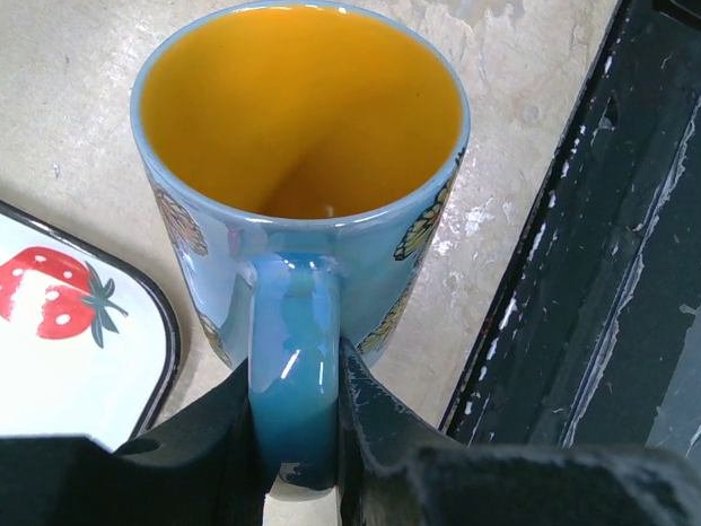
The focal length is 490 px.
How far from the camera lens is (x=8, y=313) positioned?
22.6 centimetres

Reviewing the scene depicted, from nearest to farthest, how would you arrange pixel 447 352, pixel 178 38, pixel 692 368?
pixel 178 38 < pixel 447 352 < pixel 692 368

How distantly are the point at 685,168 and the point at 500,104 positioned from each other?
0.393 ft

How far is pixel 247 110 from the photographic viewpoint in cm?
15.8

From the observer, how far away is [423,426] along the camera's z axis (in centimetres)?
7.7

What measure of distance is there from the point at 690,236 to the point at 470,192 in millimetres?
138

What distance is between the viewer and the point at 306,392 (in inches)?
3.80

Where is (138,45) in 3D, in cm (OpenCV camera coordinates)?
(-10.8, -11.0, 24.1)

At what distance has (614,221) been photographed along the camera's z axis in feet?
0.944

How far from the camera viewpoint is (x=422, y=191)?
106 mm

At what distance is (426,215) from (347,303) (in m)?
0.030

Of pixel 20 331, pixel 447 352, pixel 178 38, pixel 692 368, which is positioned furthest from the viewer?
pixel 692 368

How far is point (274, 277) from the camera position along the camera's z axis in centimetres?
10.4

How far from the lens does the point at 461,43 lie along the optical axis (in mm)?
275

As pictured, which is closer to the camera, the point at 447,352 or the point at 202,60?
the point at 202,60

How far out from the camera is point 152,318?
235mm

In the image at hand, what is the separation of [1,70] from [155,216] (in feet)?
0.331

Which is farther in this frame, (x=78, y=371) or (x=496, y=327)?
(x=496, y=327)

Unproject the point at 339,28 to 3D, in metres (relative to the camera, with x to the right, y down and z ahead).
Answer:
(-0.004, -0.070, 0.146)

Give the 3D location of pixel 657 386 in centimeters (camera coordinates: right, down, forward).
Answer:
(18.1, 7.3, 29.0)

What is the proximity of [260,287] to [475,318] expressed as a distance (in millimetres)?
196

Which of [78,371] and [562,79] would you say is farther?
[562,79]

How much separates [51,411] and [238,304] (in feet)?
0.545
